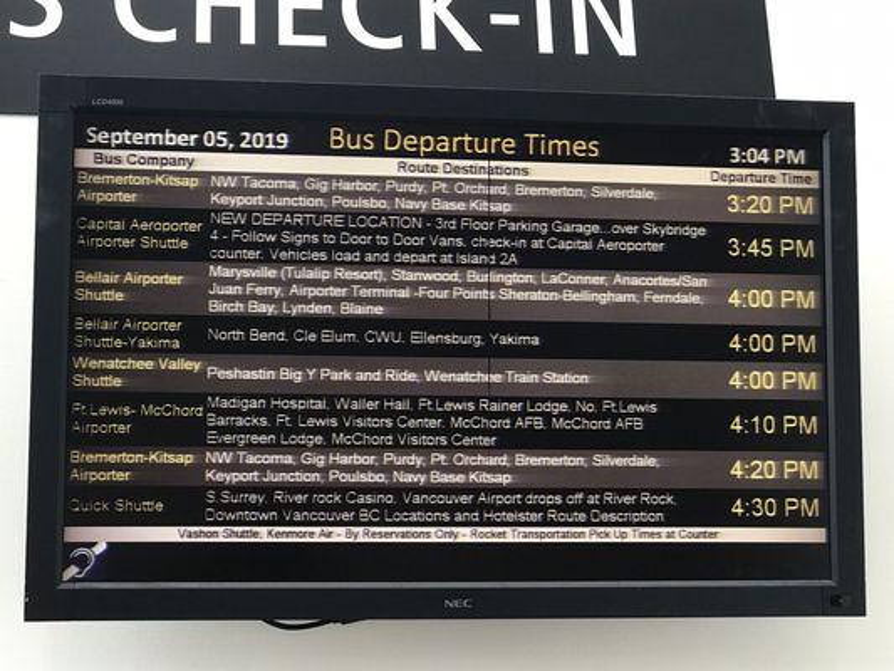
How long is the flat screen monitor, measured along its longest visible side? Use meters. Leave out the unit. 0.95
i need the depth for the black monitor bezel
Use meters. Leave out the unit. 1.89
What does the black monitor bezel measure lengthwise? Use meters. Leave out the unit. 0.95
